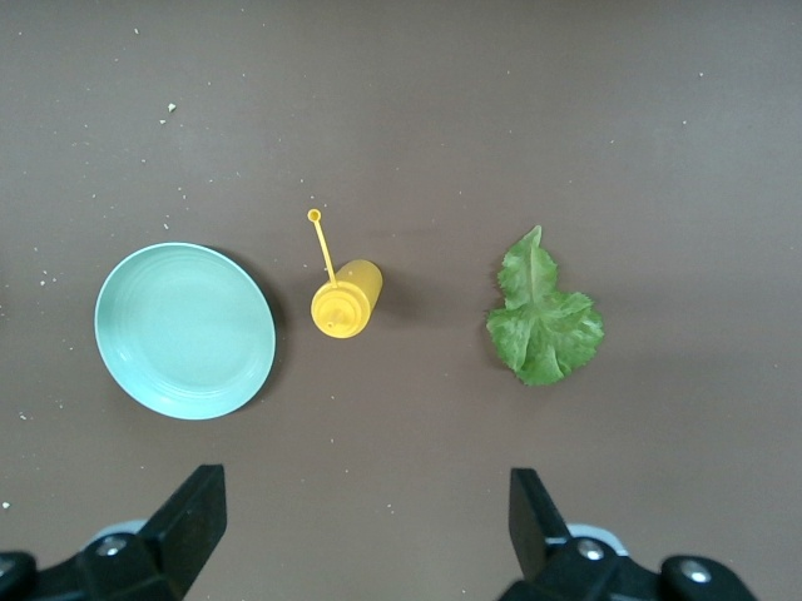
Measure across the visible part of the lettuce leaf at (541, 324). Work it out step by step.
Physical size ≈ 14.1 cm
Opposite edges: (501, 266), (573, 368)
Size in pixels = √((573 - 501)² + (368 - 266)²) = 125 px
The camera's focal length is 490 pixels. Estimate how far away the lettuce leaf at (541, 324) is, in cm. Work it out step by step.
Distance from the camera = focal length × physical size / size in pixels = 490 × 14.1 / 125 = 55.3 cm
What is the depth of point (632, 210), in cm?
50.3
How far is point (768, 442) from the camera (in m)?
0.55
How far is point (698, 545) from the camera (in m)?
0.58
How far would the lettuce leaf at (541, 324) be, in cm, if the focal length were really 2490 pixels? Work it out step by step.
Distance from the camera = focal length × physical size / size in pixels = 2490 × 14.1 / 125 = 280.9 cm
